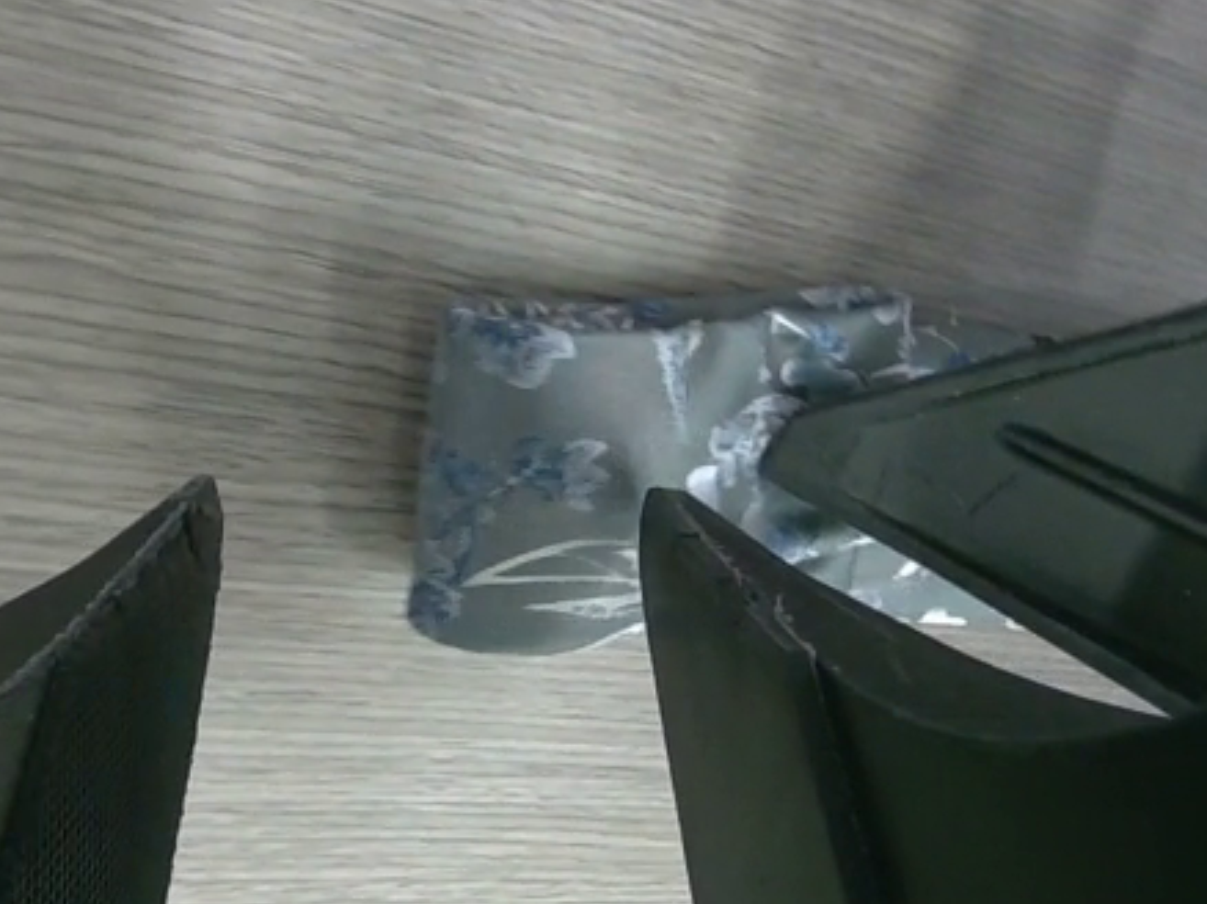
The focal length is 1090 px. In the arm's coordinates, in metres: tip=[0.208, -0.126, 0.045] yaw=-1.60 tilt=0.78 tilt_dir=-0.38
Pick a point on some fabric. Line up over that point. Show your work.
Fabric: at (577, 409)
Spot straight below the gripper: (410, 482)
Gap right in the picture ≈ 0.024 m
Gap up in the picture ≈ 0.012 m
Picture right, in the arm's axes = (cos(yaw), sin(yaw)) = (cos(-1.60), sin(-1.60)) = (-0.029, -1.000)
Picture up, in the arm's axes = (-sin(yaw), cos(yaw)) = (1.000, -0.029)
Move = gap right × picture right + gap up × picture up = 0.024 × (-0.029, -1.000) + 0.012 × (1.000, -0.029) = (0.011, -0.024) m
Goal = tip + move = (0.208, -0.126) + (0.011, -0.024) = (0.219, -0.150) m
Length of the move = √(0.011² + (-0.024)²) = 0.026 m
Lined up to begin with (within 0.02 m)? 0.026 ≥ 0.02, so no
